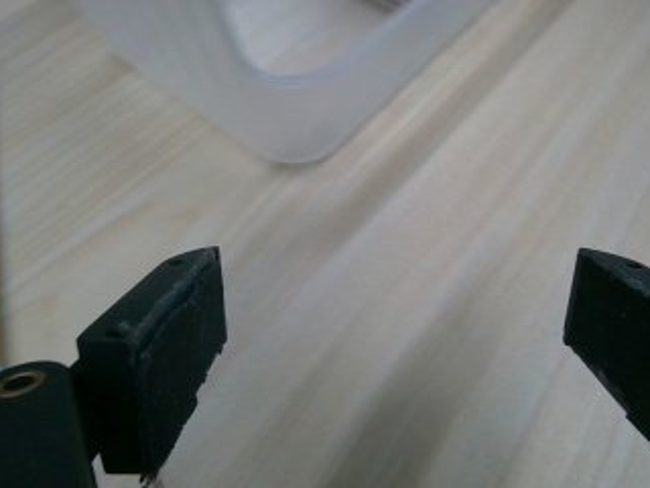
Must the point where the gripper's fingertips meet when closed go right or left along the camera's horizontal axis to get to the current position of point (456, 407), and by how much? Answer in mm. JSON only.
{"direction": "right", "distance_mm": 22}

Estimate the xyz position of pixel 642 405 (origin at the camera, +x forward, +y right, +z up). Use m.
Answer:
(0.073, 0.056, -0.029)

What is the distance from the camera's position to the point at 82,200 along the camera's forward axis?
17.4 centimetres

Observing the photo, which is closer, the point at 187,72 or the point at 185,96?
the point at 187,72

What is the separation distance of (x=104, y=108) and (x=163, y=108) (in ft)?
0.08

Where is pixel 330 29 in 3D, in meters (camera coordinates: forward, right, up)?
(0.214, 0.003, 0.104)

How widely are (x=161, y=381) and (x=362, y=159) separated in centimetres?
13.1

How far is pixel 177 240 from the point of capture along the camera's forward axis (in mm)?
164

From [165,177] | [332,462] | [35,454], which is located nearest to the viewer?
[35,454]

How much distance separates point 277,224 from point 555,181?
0.363 feet

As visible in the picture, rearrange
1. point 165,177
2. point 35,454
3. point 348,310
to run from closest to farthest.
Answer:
point 35,454
point 348,310
point 165,177

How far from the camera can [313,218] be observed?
6.53 inches

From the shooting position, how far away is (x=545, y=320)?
0.14m

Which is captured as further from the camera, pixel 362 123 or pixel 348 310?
pixel 362 123

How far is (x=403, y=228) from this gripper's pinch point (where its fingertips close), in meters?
0.05

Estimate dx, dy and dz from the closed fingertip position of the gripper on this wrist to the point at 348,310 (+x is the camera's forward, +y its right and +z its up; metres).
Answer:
(0.036, -0.010, -0.015)

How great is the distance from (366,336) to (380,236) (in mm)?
38

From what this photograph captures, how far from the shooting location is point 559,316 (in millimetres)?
144

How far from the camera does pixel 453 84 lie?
0.640 ft

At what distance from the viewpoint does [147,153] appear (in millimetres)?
183

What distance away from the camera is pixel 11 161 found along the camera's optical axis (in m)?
0.18

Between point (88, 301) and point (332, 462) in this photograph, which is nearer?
point (332, 462)

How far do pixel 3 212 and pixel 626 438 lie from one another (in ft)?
0.74

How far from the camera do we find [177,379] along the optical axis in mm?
70

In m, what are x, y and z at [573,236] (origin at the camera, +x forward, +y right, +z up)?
(0.157, 0.093, 0.003)

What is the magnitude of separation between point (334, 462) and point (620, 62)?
0.709 feet

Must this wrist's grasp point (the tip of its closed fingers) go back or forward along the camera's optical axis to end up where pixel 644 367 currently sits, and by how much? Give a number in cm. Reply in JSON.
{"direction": "back", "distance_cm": 4.0}
